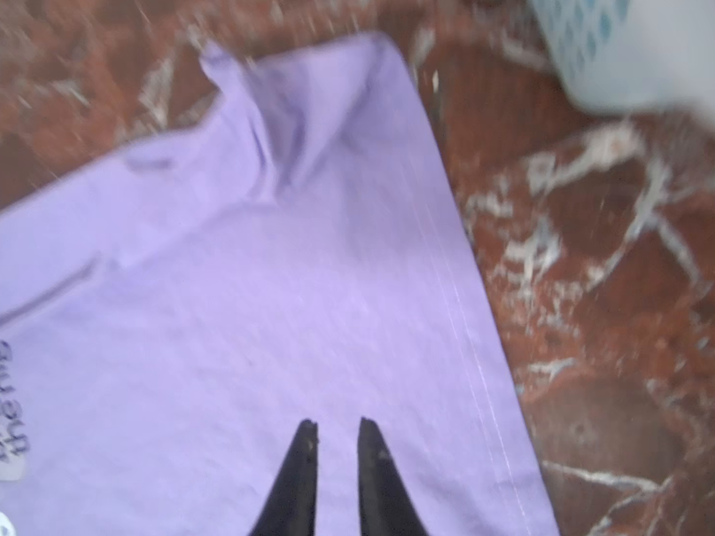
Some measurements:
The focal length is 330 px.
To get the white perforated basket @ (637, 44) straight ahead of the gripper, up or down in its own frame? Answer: Up.
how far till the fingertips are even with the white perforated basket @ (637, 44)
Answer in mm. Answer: 37 mm.
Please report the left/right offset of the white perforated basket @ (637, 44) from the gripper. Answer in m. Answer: Right 0.081 m.
